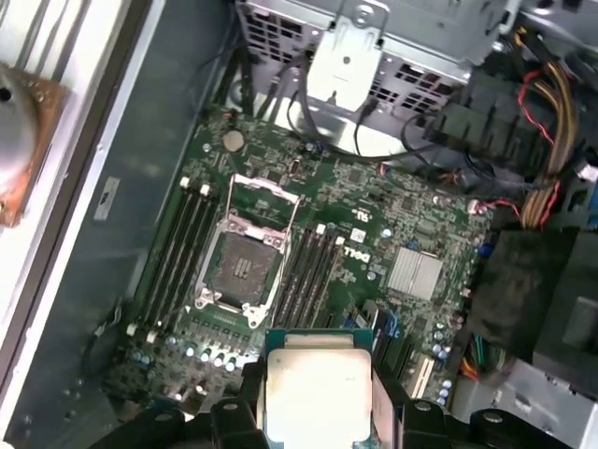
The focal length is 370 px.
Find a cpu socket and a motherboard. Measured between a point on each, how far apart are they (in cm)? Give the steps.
Cpu socket: at (241, 270), depth ≈ 36.1 cm
Motherboard: at (285, 234), depth ≈ 35.3 cm
Gap in the image plane ≈ 5.6 cm
Depth gap = 36.1 − 35.3 = 0.8 cm
Total distance = √(gap in the image plane² + depth gap²) = √(5.6² + 0.8²) = 5.7 cm
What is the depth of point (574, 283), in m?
0.24
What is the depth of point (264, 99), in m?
0.38
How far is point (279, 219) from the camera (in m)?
0.36
